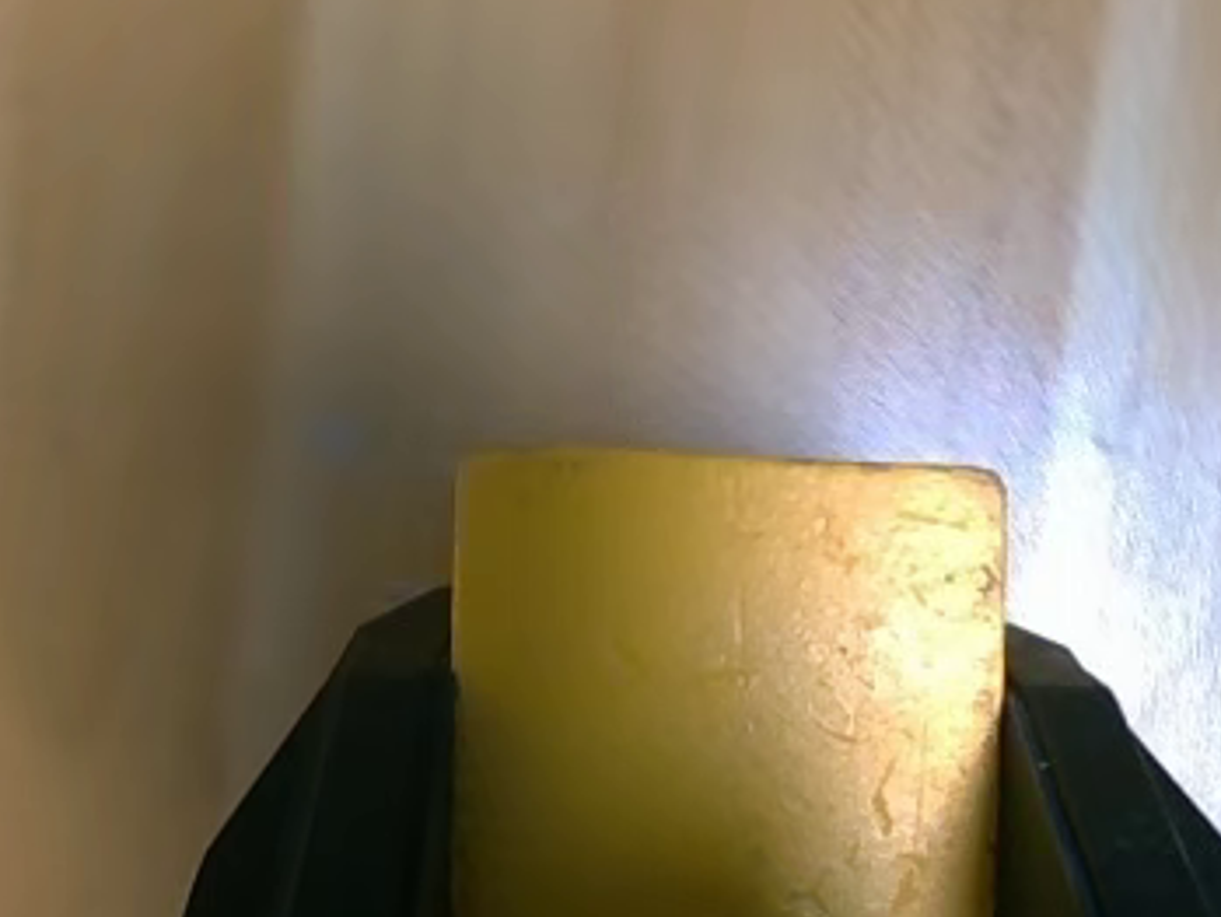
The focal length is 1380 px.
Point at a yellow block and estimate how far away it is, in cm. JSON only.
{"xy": [722, 719], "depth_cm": 9.3}
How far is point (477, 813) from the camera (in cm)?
9.5
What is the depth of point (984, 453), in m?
0.134
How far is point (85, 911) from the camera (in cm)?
14.0
